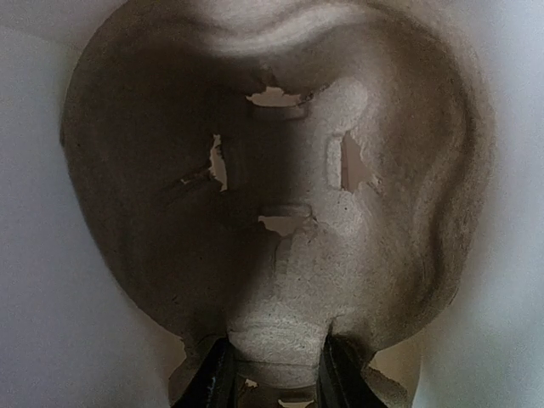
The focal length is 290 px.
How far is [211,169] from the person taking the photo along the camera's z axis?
0.310 feet

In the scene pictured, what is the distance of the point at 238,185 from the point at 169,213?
24 millimetres

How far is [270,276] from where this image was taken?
8.9cm

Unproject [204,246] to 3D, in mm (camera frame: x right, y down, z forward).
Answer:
(-23, 15, 94)

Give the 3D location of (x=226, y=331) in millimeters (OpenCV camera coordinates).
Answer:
(-15, 43, 88)

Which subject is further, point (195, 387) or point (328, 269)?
point (328, 269)

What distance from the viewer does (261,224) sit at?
3.78 inches

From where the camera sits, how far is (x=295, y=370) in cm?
8.3

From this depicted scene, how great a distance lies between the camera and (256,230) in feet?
0.315

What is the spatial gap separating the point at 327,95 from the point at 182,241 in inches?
2.57

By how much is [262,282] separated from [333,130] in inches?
2.06

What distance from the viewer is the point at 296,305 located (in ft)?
0.277

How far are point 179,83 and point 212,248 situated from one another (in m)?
0.053

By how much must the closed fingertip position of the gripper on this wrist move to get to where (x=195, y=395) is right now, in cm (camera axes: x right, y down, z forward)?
(-2.1, -0.4, -3.4)

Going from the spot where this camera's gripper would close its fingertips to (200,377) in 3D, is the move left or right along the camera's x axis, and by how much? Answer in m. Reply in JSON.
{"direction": "left", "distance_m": 0.021}

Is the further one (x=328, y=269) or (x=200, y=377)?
(x=328, y=269)

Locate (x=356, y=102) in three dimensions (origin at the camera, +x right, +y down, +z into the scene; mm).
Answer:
(25, -29, 80)

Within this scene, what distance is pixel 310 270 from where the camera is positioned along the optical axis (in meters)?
0.089

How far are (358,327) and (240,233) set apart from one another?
0.050m

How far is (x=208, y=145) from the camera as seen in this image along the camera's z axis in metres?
0.090

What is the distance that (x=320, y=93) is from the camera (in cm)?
8.2

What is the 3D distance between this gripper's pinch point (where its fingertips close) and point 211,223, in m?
0.050

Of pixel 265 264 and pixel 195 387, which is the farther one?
pixel 265 264

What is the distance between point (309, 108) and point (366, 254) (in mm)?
50
